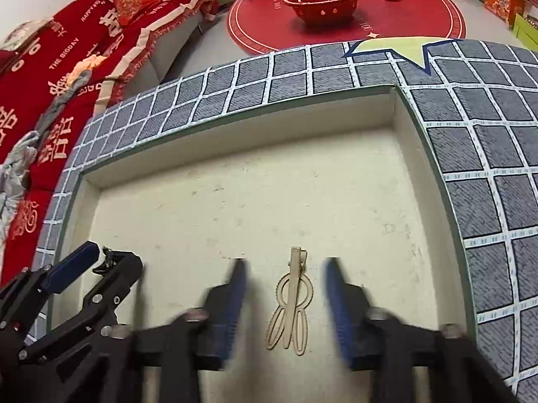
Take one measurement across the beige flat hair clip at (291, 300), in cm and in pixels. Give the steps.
Real size: about 1.8 cm
Edge pixels: (276, 298), (310, 303)
Size in the image = sqrt((310 - 276)^2 + (303 - 298)^2) = 34 px
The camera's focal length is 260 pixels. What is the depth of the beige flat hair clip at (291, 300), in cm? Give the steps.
Distance from the camera = focal length * real size / size in the image = 260 * 1.8 / 34 = 13.8 cm
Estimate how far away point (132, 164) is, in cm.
19.1
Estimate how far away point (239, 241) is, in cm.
15.1
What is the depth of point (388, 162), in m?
0.149
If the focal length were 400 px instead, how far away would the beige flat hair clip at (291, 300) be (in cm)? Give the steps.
Distance from the camera = focal length * real size / size in the image = 400 * 1.8 / 34 = 21.2 cm
